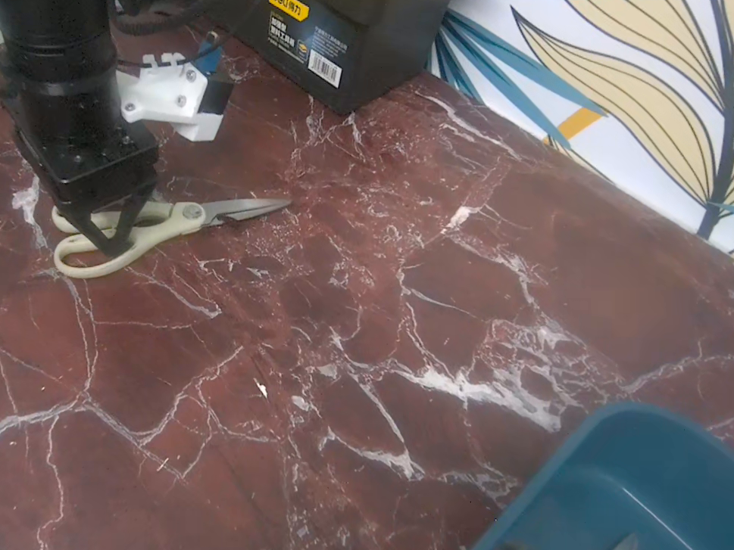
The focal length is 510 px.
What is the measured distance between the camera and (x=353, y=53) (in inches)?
19.08

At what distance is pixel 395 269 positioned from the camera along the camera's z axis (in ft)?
1.419

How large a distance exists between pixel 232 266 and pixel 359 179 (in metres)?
0.158

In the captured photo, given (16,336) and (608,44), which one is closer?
(16,336)

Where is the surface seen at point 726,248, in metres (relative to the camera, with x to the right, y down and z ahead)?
(0.325, -0.023, 0.585)

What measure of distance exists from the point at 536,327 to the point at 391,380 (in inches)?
5.20

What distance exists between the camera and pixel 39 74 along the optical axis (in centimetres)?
23.6

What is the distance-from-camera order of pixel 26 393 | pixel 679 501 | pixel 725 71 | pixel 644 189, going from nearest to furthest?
1. pixel 26 393
2. pixel 679 501
3. pixel 725 71
4. pixel 644 189

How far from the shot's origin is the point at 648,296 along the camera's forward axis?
49.0 cm

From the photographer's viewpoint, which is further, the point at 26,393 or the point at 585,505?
the point at 585,505

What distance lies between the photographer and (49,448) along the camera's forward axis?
0.888 feet

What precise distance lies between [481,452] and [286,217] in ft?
0.728

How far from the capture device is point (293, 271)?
1.324 feet

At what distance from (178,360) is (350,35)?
31.7cm

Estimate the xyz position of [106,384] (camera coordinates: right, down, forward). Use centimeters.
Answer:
(-17.0, 6.7, 30.4)

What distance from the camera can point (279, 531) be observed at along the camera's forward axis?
289 mm

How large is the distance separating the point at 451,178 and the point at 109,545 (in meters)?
0.411

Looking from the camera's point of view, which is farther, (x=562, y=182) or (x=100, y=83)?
(x=562, y=182)

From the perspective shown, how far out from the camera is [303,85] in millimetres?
546

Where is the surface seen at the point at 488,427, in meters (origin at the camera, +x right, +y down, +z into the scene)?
(0.075, 0.095, 0.371)

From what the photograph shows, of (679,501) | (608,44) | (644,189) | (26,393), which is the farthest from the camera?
(644,189)

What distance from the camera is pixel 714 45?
1.689 feet

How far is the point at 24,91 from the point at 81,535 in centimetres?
23.1
